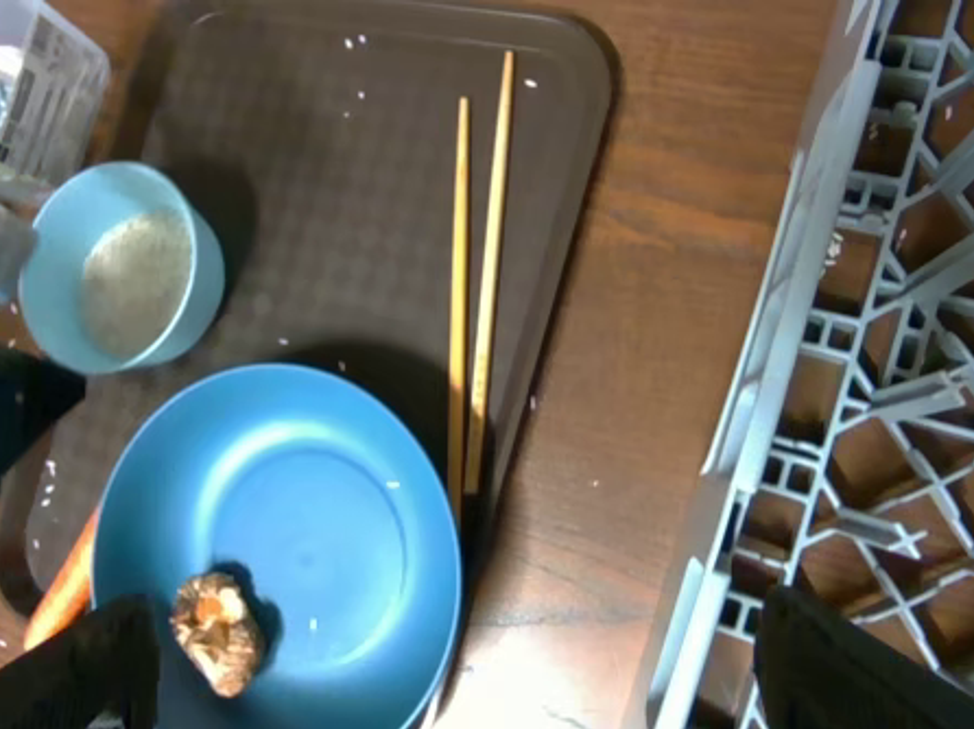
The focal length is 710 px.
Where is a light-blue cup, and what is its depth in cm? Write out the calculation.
Position in the image: (116, 193)
Edges: (100, 167), (137, 364)
Size in the image = √((137 − 100)² + (364 − 167)²) = 200 px
True size ≈ 11.6 cm
Distance = focal length × true size / size in the image = 710 × 11.6 / 200 = 41.2 cm
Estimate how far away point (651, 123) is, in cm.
36.7
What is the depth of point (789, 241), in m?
0.278
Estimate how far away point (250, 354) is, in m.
0.410
